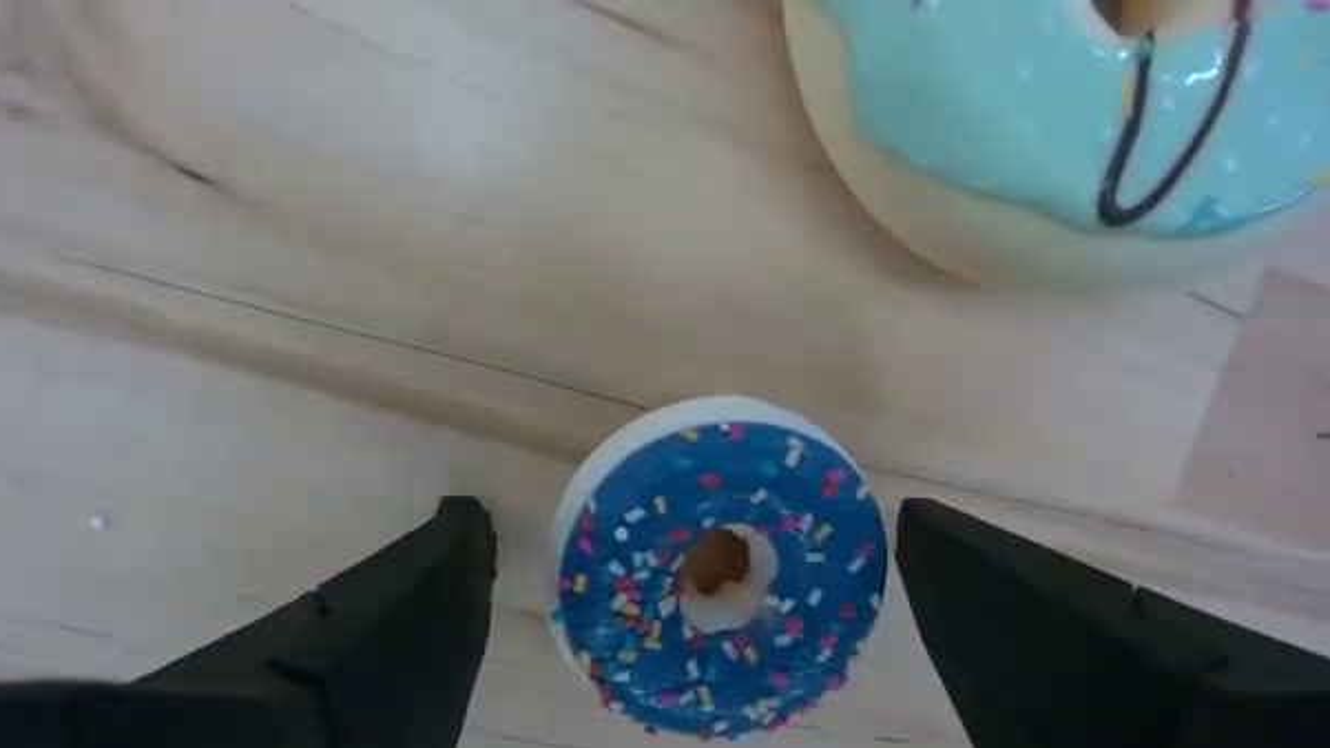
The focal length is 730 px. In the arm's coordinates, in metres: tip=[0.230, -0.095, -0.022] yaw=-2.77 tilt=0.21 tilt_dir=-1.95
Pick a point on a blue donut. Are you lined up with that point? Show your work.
Blue donut: at (722, 684)
Where the gripper would land: (698, 529)
Offset right in the image ≈ -0.003 m
Offset up in the image ≈ -0.011 m
Image right, in the arm's axes = (cos(yaw), sin(yaw)) = (cos(-2.77), sin(-2.77)) = (-0.932, -0.363)
Image up, in the arm's axes = (-sin(yaw), cos(yaw)) = (0.363, -0.932)
Move = offset right × image right + offset up × image up = -0.003 × (-0.932, -0.363) + (-0.011) × (0.363, -0.932) = (-0.001, 0.011) m
Target = tip + move = (0.230, -0.095) + (-0.001, 0.011) = (0.229, -0.084) m
Distance to move = √((-0.001)² + 0.011²) = 0.011 m
Lined up (within 0.02 m)? 0.011 < 0.02, so yes
